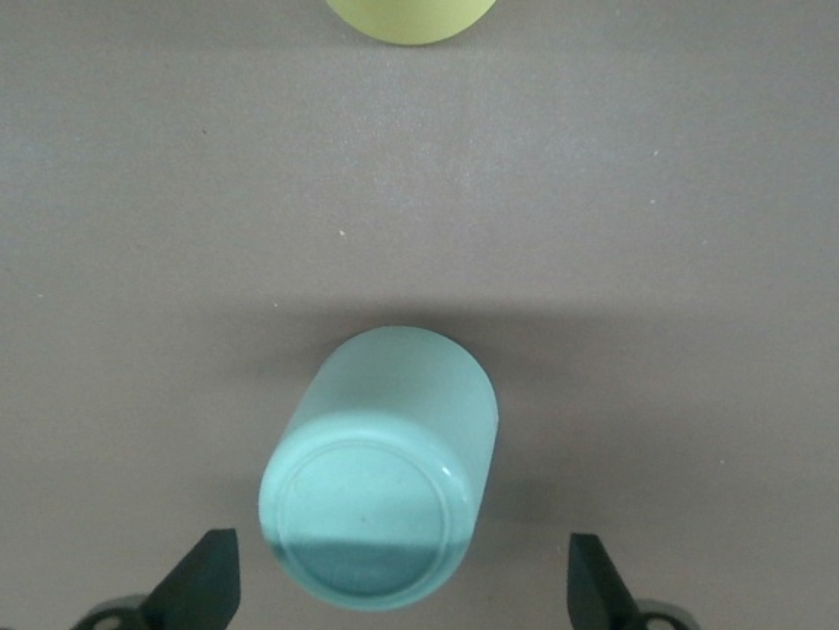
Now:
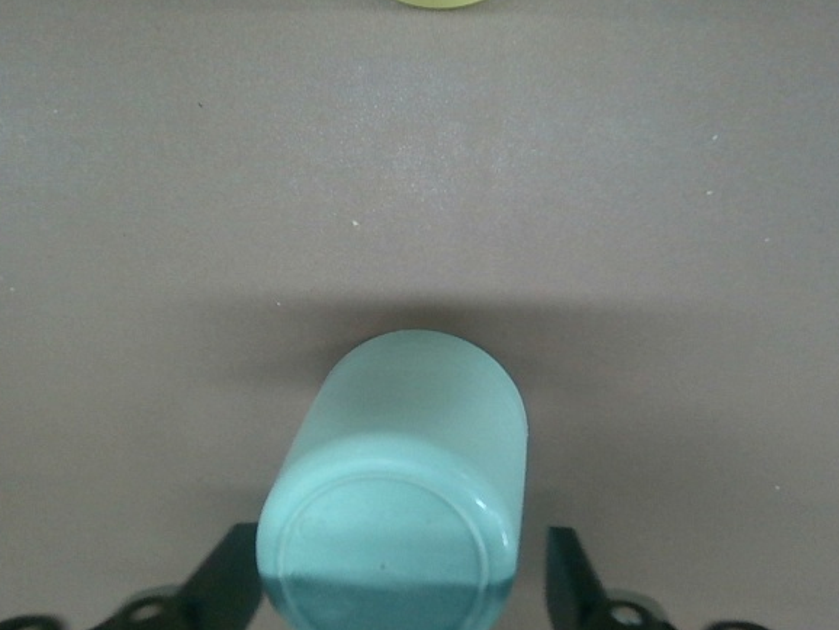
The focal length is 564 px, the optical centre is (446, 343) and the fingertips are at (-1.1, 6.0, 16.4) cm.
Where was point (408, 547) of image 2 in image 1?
[384, 502]
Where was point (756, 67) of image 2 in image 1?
[690, 92]
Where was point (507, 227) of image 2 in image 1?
[475, 234]
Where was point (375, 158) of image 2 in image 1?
[358, 176]
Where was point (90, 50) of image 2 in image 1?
[108, 85]
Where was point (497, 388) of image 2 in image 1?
[468, 375]
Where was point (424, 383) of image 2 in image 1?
[401, 371]
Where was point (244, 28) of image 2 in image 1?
[242, 64]
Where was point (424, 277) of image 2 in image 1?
[404, 280]
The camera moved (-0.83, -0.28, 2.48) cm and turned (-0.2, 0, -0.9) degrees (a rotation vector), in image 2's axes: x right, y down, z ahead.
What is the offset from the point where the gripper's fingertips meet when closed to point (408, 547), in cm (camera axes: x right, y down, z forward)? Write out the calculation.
In image 1: (384, 502)
Lens distortion: small
With the camera's turn undone = (384, 502) rotated by (0.2, 0, 0.9) degrees = (382, 499)
Disparity in y = 499 - 547 = -48 px
Pixels from centre = 499 - 343 = 156 px
Depth = (focal length × move down - pixels from centre × move ahead) / disparity = (564 × (-0.28) - 156 × 2.48) / (-48) = (-157.92 - 386.88) / (-48) = -544.8 / (-48) = 11.3 cm
Right of the camera = (x - centre x) × depth / focal length = (408 - 446) × 11.3 / 564 = -0.8 cm
Down from the camera = (y - centre y) × depth / focal length = (547 - 343) × 11.3 / 564 = 4.1 cm
Offset = (right, down, depth) - fingertips = (-0.8, 4.1, 11.3) - (-1.1, 6.0, 16.4) = (0.3, -1.9, -5.1) cm
If I closed now, would that point be between the fingertips? no
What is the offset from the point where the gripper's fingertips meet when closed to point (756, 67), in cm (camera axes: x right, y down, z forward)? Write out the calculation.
In image 1: (690, 92)
Lens distortion: small
With the camera's turn undone = (690, 92) rotated by (0.2, 0, 0.9) degrees = (694, 94)
Disparity in x = 694 - 756 = -62 px
Pixels from centre = 694 - 446 = 248 px
Depth = (focal length × move right - pixels from centre × move ahead) / disparity = (564 × (-0.83) - 248 × 2.48) / (-62) = (-468.12 - 615.04) / (-62) = -1083.16 / (-62) = 17.5 cm
Right of the camera ≈ 9.8 cm
Down from the camera ≈ -8.6 cm
Offset = (right, down, depth) - fingertips = (9.8, -8.6, 17.5) - (-1.1, 6.0, 16.4) = (10.9, -14.6, 1.1) cm
If I closed now, would that point be between the fingertips? no
